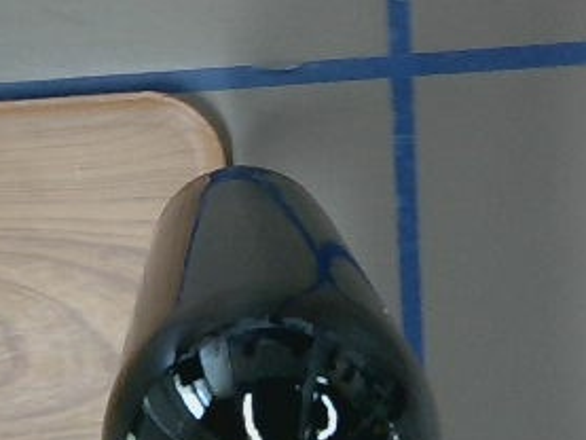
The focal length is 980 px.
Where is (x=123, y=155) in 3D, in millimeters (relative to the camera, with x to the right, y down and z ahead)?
(-78, -30, 449)

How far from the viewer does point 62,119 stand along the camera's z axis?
1.464ft

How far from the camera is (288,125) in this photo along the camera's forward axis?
0.45 metres

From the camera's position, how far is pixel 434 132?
0.45 meters

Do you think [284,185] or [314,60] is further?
[314,60]

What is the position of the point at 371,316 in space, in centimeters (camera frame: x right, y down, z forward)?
(1.7, 2.1, 21.8)

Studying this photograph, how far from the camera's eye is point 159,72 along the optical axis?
445 millimetres

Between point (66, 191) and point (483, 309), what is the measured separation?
0.668 ft

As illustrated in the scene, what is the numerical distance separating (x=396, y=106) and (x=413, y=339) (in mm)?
111

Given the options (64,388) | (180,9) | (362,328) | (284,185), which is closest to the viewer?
(362,328)

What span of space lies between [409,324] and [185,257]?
0.22 metres

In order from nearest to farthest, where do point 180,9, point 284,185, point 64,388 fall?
point 284,185
point 180,9
point 64,388

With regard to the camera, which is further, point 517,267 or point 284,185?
point 517,267

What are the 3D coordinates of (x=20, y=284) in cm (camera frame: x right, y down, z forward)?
(-13.0, 3.1, 46.1)

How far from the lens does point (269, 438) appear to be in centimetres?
19.1

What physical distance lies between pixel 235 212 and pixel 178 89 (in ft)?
0.54

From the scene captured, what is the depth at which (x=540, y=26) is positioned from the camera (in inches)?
17.50

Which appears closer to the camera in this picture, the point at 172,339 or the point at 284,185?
the point at 172,339

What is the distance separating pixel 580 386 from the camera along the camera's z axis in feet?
1.57

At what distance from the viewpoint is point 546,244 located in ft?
1.52

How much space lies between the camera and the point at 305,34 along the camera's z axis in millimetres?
443

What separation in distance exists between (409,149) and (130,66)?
0.13 meters

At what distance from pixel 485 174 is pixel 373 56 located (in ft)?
0.24
